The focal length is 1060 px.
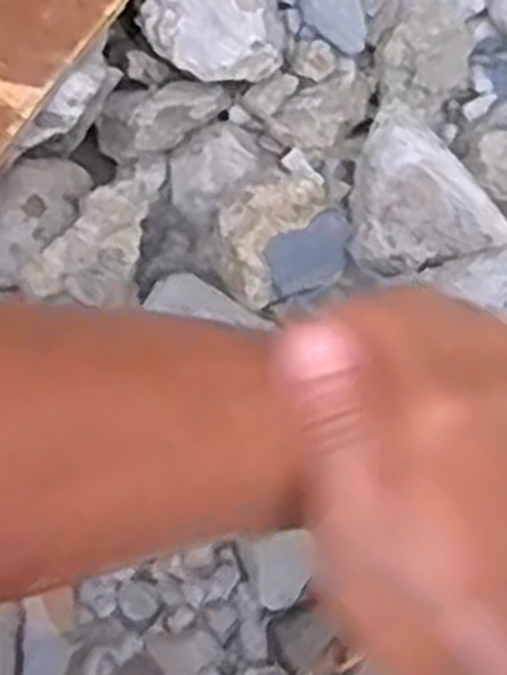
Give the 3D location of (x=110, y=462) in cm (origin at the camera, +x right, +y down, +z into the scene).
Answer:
(-3.5, 3.0, 27.1)

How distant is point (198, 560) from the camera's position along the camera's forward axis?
61.8cm

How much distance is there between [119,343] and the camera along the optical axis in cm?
28.3

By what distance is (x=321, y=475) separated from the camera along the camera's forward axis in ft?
0.998

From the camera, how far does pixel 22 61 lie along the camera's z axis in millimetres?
628

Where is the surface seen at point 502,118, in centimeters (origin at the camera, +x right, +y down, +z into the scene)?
(17.1, -15.0, 70.8)

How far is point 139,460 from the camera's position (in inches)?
10.82

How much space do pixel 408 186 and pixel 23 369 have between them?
1.405 ft

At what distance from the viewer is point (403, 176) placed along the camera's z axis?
650mm

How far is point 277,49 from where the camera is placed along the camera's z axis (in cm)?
68.5

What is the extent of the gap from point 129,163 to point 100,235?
0.065 metres

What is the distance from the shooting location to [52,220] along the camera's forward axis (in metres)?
0.665

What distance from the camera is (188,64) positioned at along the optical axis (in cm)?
66.9

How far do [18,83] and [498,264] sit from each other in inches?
11.80

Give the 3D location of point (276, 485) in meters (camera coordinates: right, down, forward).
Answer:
(0.007, 0.040, 0.304)

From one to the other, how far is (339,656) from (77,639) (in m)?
0.145
